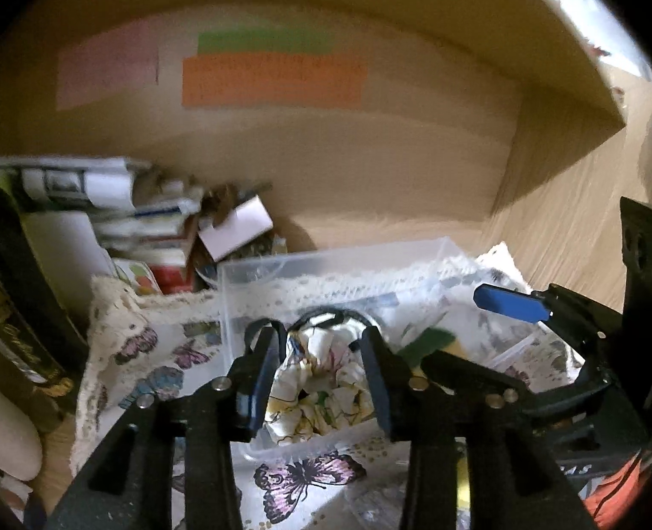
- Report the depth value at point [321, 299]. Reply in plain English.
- The depth is 289 millimetres.
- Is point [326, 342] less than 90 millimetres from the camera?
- no
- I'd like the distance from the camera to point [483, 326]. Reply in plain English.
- Roughly 286 millimetres.
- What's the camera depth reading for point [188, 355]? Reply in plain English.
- It's 205 millimetres away.
